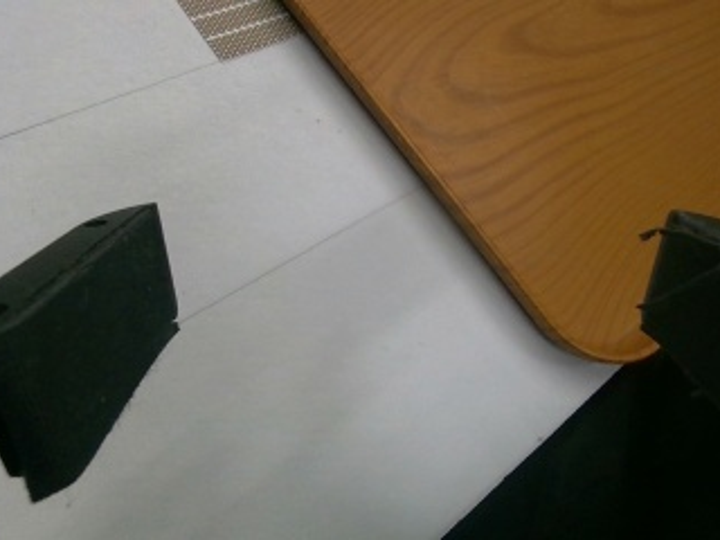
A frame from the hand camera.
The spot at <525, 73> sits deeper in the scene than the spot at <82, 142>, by 2.1in.
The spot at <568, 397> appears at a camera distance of 7.2in.
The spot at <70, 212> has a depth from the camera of 6.8in.
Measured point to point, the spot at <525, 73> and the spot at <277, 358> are 7.1in apart.
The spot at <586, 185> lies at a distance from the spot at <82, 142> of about 8.2in.
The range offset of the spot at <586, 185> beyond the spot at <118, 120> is 1.2in.
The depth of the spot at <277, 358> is 6.6in.
